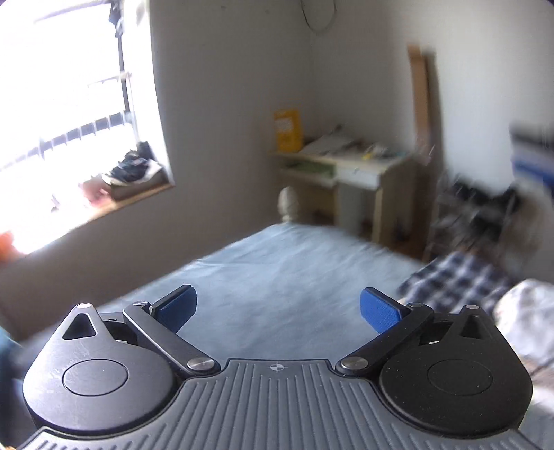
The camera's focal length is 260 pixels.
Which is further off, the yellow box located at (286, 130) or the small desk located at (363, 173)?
the yellow box
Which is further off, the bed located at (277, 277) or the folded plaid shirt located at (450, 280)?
the bed
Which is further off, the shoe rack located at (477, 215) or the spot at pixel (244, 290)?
the shoe rack located at (477, 215)
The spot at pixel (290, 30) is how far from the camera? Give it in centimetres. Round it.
roughly 157 cm
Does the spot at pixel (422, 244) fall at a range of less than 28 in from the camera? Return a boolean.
false
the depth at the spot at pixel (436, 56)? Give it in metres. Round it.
roughly 1.11 m
